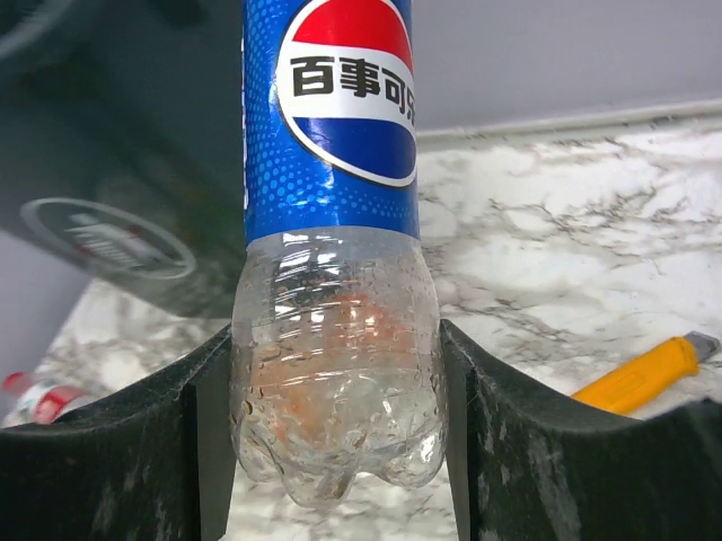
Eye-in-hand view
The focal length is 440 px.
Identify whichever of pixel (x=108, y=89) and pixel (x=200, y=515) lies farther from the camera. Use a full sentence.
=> Of pixel (x=108, y=89) and pixel (x=200, y=515), the one farther from the camera is pixel (x=108, y=89).
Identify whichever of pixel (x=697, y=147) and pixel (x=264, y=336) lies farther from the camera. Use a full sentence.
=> Of pixel (x=697, y=147) and pixel (x=264, y=336), the one farther from the camera is pixel (x=697, y=147).
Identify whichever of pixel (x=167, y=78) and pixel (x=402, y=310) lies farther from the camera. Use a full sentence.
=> Of pixel (x=167, y=78) and pixel (x=402, y=310), the one farther from the camera is pixel (x=167, y=78).
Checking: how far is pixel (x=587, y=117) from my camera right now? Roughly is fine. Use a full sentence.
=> The distance between the lens and pixel (x=587, y=117) is 19 inches.
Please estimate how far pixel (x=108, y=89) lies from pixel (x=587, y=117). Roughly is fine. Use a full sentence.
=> The real-world distance between pixel (x=108, y=89) and pixel (x=587, y=117) is approximately 18 inches.
